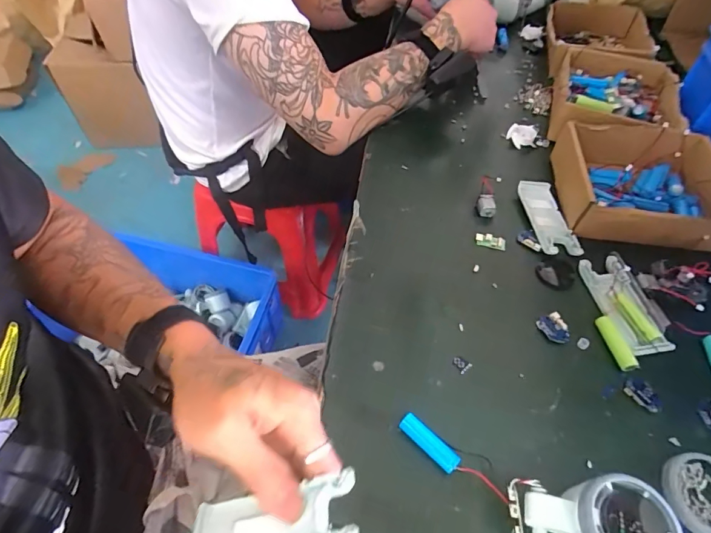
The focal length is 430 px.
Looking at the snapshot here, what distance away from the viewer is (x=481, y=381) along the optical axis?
1.202 ft

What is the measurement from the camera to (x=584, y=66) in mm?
613

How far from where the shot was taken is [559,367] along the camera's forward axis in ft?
1.25

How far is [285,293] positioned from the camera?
1174mm

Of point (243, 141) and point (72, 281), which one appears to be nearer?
point (72, 281)

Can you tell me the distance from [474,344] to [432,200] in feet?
0.61

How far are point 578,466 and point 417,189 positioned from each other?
0.32 m

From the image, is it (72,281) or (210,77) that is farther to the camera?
(210,77)

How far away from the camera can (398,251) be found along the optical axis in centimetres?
44.8

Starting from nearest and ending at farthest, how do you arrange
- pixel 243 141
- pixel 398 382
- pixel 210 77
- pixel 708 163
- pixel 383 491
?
1. pixel 383 491
2. pixel 398 382
3. pixel 708 163
4. pixel 210 77
5. pixel 243 141

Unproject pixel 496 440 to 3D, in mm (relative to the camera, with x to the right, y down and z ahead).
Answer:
(112, 138, 338)

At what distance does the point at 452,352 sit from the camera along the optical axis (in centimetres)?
38.1

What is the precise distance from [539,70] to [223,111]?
0.50 meters

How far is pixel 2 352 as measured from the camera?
25.3 centimetres

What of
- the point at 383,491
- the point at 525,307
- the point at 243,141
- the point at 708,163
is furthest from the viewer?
the point at 243,141

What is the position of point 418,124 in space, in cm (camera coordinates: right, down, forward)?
(8.9, -20.2, 60.4)

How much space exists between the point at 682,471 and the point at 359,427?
0.25 m

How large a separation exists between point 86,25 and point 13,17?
23.5 centimetres

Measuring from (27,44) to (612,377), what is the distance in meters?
2.19

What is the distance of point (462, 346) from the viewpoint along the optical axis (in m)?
0.39

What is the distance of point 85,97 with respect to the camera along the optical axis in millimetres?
1491

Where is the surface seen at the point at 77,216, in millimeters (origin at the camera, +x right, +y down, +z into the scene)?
(-250, -45, 382)

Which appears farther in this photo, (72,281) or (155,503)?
(155,503)
